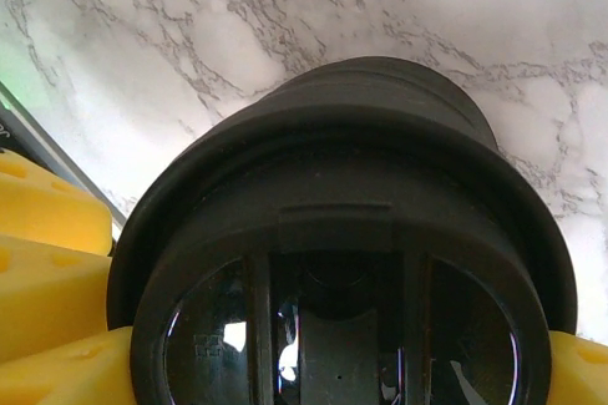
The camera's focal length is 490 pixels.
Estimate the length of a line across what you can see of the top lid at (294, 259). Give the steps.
Real size: about 8.3 cm
Edges: (114, 259), (568, 259)
Apparent size = 568 - 114 = 454 px
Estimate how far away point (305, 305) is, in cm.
7.7
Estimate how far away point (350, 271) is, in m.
0.075
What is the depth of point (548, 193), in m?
0.169
